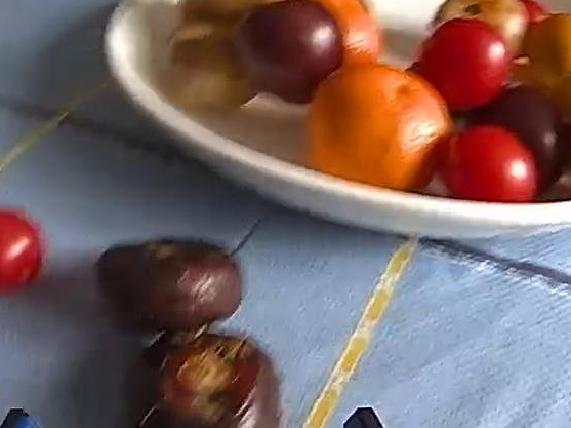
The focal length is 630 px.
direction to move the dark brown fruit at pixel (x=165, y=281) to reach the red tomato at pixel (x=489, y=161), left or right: right
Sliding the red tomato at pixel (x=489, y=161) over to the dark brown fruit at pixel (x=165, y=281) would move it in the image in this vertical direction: down.
